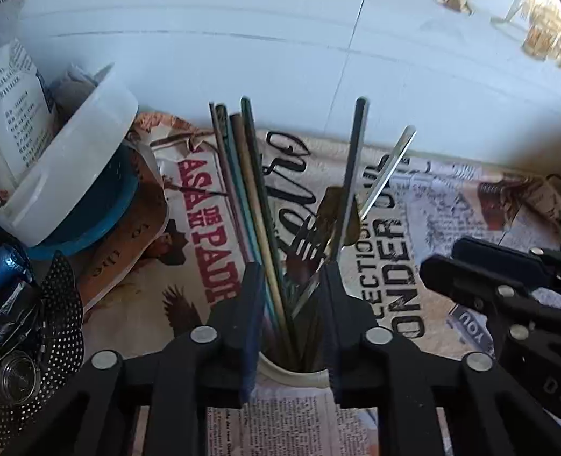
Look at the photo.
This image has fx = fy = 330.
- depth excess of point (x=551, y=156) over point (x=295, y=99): 73mm
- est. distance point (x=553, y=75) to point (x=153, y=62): 518mm
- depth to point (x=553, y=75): 301mm
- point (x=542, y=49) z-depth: 273mm
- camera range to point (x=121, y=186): 305mm
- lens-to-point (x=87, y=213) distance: 278mm
